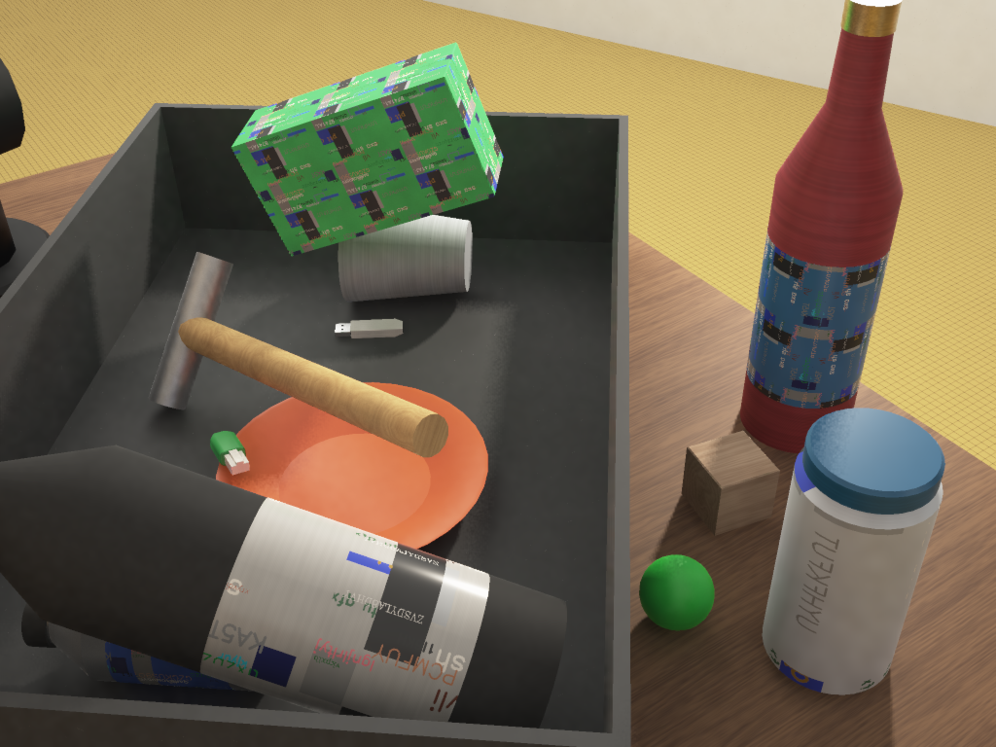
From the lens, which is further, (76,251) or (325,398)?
(76,251)

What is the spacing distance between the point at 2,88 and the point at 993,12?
8.509ft

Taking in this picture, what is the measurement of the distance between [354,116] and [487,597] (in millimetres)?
383

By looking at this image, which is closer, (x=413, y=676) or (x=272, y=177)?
(x=413, y=676)

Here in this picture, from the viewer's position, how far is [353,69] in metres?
3.27

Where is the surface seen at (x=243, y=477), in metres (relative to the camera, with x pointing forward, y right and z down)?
(0.738, -0.166, 0.068)

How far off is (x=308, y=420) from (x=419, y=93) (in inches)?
9.29

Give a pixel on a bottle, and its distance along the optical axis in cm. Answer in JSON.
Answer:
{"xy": [827, 244], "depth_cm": 67.6}

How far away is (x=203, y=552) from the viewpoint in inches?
19.99

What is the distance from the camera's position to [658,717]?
1.992 ft

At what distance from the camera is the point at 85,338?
830 mm

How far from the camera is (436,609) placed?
52.0cm

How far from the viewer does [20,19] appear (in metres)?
3.63

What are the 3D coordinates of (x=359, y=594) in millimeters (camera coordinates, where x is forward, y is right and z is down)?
(515, -63, 101)

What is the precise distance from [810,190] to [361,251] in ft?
1.16

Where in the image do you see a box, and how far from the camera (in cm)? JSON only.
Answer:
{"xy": [372, 151], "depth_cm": 78.9}

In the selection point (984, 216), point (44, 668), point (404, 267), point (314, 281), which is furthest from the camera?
point (984, 216)

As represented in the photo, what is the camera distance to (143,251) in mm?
931

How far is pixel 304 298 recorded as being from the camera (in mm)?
930
